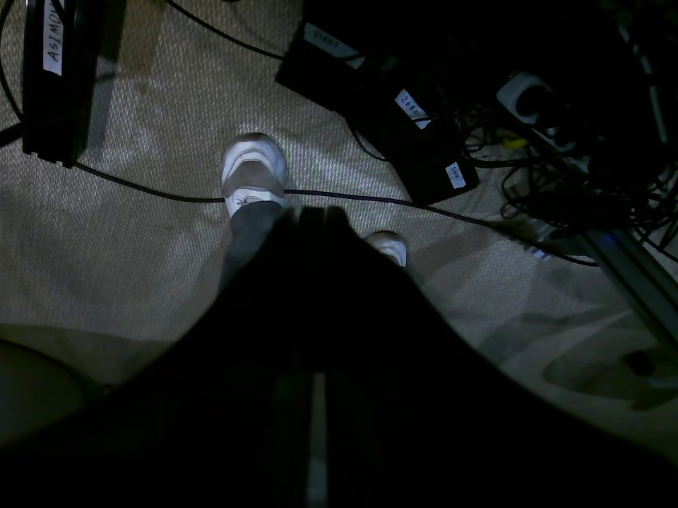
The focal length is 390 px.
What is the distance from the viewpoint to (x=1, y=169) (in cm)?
59.5

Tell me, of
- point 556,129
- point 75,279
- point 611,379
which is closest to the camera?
point 556,129

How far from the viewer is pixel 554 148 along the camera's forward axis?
49.8 centimetres

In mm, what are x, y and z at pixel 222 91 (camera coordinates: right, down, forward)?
(-162, -227, 541)

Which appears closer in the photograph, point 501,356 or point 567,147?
point 567,147

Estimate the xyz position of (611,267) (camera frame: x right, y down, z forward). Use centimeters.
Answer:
(40.4, 1.9, 56.4)

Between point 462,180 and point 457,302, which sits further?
point 457,302

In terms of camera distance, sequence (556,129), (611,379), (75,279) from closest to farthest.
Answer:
(556,129)
(75,279)
(611,379)

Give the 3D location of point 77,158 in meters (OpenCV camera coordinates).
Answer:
(-0.373, -0.137, 0.556)

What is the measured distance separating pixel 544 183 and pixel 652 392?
1.026 meters

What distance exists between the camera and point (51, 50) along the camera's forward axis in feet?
1.485

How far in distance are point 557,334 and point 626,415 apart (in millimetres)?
636

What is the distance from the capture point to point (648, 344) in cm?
101.7

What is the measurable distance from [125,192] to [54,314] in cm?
37.6

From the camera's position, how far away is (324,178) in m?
0.640

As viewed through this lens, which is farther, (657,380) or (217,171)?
(657,380)

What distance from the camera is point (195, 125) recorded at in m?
0.571

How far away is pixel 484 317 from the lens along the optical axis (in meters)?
0.898

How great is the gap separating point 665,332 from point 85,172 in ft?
2.865

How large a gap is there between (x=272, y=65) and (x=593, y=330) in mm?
960

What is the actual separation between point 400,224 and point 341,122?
0.717 feet

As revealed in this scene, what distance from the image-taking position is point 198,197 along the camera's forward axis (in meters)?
0.651

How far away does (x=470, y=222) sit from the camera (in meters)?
0.712
